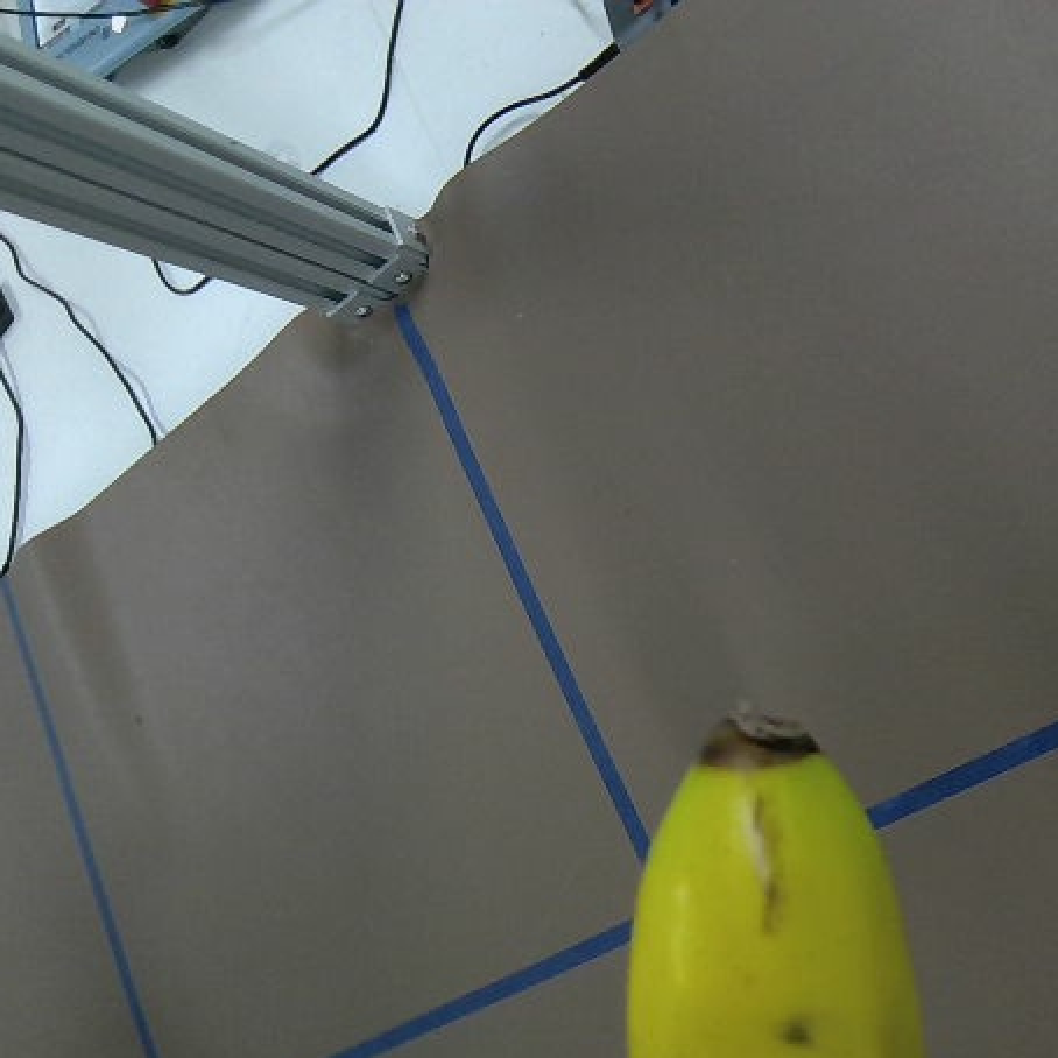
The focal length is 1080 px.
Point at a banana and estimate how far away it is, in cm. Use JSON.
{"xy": [770, 968], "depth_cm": 13.3}
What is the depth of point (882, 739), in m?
0.481
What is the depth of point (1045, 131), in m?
0.455
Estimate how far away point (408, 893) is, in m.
0.599
